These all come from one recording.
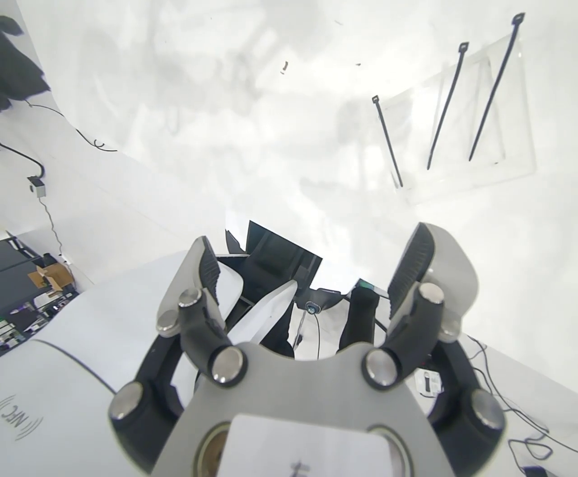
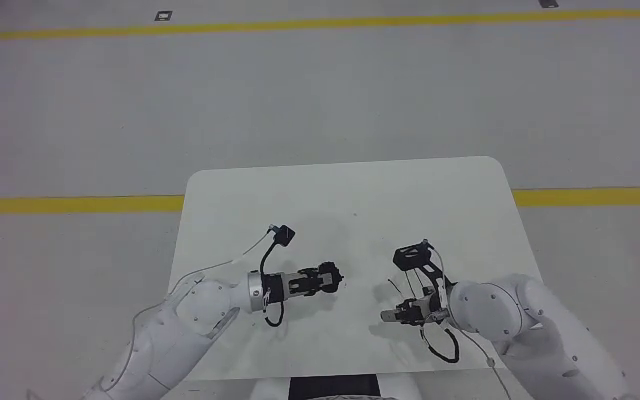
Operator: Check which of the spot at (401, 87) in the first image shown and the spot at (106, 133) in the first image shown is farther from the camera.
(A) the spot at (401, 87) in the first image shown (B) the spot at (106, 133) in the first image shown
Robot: B
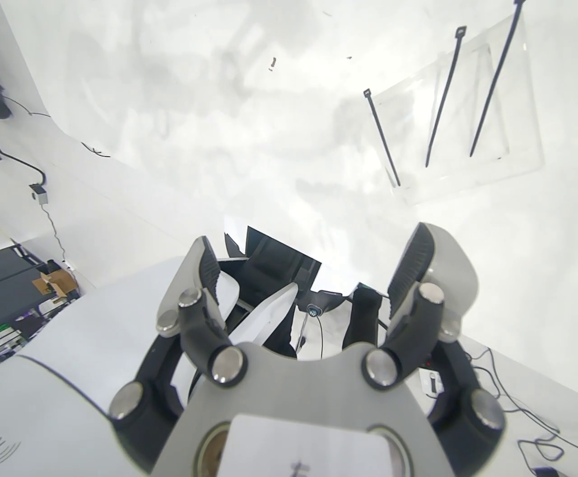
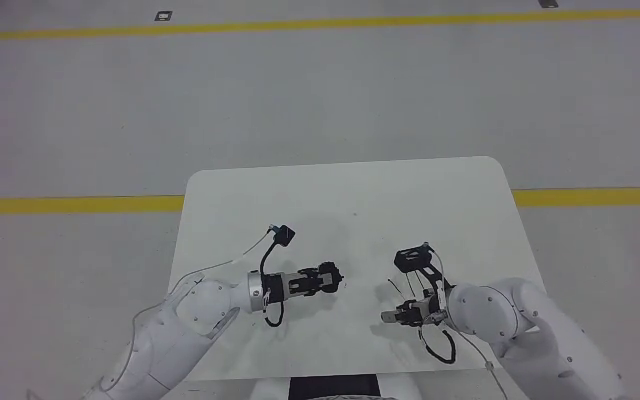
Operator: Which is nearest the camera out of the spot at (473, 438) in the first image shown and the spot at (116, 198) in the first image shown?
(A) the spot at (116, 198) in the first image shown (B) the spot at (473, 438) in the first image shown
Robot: B
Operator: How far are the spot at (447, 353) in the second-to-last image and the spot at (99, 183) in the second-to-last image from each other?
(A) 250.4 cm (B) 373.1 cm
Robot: A
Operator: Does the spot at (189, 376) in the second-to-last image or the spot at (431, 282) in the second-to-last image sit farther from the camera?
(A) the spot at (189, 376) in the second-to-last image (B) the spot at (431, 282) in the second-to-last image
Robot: A
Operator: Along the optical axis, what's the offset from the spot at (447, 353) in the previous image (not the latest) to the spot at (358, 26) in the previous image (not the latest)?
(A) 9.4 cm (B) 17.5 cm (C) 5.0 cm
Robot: A
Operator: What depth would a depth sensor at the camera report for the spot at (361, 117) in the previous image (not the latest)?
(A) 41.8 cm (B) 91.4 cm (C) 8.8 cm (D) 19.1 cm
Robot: D
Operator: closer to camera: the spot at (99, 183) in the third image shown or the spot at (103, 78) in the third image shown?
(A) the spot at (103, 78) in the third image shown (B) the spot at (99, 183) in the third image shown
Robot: A
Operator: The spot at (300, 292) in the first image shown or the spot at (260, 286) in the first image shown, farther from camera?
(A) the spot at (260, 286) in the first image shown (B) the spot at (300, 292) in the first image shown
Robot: B
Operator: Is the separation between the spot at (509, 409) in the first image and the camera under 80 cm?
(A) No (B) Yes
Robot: A
